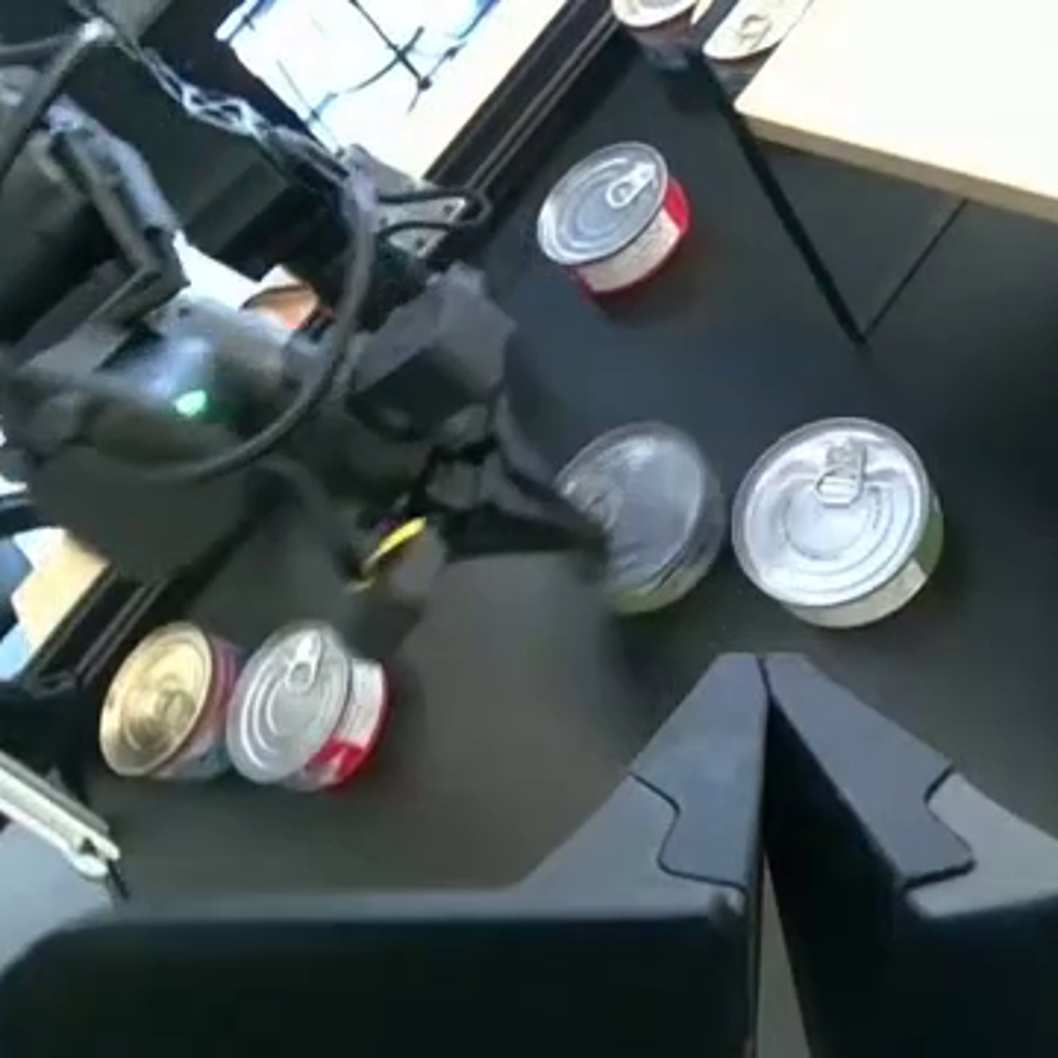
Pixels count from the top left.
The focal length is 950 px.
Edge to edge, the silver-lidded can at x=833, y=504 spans 9.3 cm.
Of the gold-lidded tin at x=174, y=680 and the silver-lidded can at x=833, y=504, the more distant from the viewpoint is the gold-lidded tin.
